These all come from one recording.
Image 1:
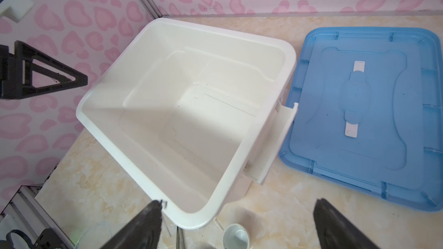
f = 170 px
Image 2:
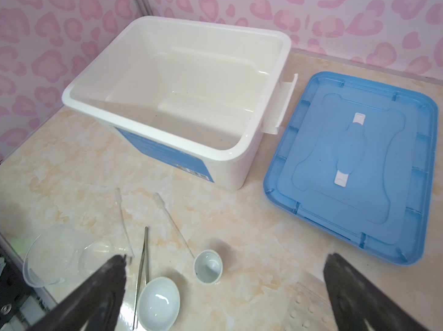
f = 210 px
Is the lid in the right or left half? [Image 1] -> Right.
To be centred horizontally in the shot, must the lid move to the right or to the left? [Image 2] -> Left.
